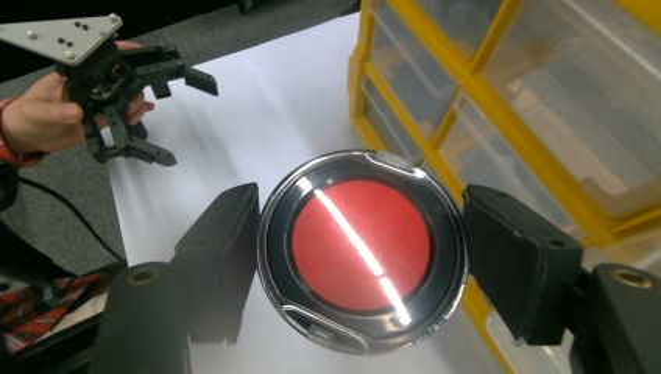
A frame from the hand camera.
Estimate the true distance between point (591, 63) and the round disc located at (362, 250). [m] 0.147 m.
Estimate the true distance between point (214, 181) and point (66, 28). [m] 0.205 m.
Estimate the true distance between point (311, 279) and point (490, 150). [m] 0.185 m.
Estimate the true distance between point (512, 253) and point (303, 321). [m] 0.051 m.
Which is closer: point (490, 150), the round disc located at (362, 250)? The round disc located at (362, 250).
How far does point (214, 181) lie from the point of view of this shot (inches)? 16.7 in.
